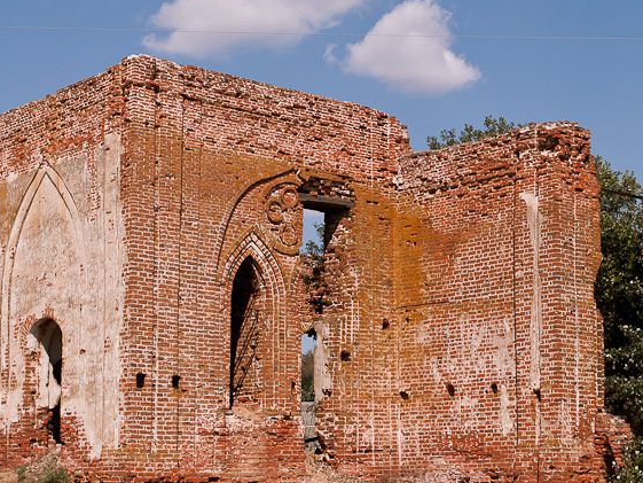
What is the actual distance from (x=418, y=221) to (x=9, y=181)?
237 inches

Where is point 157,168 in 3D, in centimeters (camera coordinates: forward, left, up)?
(1571, 212, 95)

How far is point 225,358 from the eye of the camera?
630 inches

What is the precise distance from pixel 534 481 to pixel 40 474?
20.8 ft

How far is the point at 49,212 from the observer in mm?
16939

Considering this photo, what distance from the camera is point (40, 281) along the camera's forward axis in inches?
666

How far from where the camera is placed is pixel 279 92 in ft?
56.2

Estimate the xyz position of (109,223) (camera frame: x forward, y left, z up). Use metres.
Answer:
(15.72, 2.75, 0.24)

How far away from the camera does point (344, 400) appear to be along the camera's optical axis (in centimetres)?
1703

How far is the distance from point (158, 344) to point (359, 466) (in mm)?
3529

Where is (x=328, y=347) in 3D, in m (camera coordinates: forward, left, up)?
(17.21, -0.10, -1.50)

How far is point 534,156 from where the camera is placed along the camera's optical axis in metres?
16.0

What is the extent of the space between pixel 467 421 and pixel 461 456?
470 millimetres

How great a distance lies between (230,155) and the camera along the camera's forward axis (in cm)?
1649

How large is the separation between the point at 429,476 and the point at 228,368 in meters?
3.21

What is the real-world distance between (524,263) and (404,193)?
8.68ft

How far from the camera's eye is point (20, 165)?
17607 mm

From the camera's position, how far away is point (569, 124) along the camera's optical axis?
630 inches
